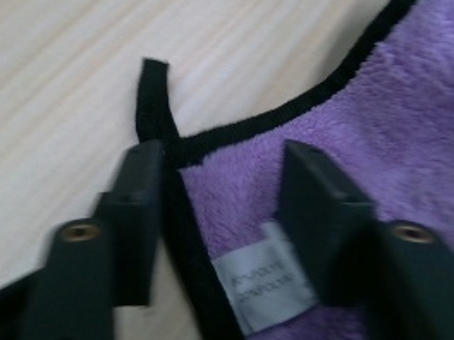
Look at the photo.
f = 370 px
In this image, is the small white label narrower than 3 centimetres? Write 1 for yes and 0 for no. 1
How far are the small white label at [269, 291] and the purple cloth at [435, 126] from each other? 6.0 centimetres.
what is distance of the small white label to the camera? 8.3 centimetres.
